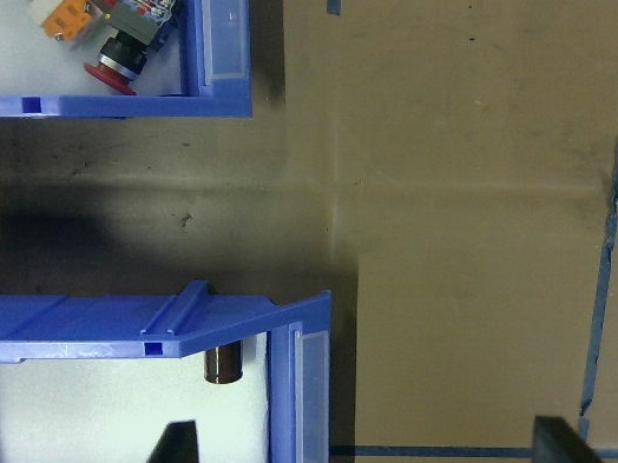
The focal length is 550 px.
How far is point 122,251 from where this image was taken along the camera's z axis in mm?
454

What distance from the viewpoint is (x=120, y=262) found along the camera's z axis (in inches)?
17.95

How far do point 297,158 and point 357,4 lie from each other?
126 mm

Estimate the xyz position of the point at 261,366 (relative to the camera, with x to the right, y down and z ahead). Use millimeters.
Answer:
(-38, 109, 441)

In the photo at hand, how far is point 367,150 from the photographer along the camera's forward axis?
0.437 meters

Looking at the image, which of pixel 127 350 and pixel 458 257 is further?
pixel 458 257

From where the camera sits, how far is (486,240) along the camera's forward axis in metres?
0.450

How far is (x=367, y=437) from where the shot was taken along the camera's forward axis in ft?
1.592

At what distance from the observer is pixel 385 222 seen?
448 mm

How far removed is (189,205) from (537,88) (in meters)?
0.293

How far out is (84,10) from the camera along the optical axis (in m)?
0.374

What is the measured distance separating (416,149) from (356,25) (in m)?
0.106

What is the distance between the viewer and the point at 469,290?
458 millimetres

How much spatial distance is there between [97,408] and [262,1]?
350 millimetres

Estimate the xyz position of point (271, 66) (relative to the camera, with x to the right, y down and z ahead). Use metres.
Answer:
(-0.029, -0.128, 0.425)

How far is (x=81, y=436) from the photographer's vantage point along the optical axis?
454 millimetres

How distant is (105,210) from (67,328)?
127mm

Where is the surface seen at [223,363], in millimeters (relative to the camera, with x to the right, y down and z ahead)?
(-63, 97, 401)

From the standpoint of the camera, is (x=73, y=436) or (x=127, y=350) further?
(x=73, y=436)

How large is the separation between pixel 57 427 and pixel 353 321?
0.259 meters
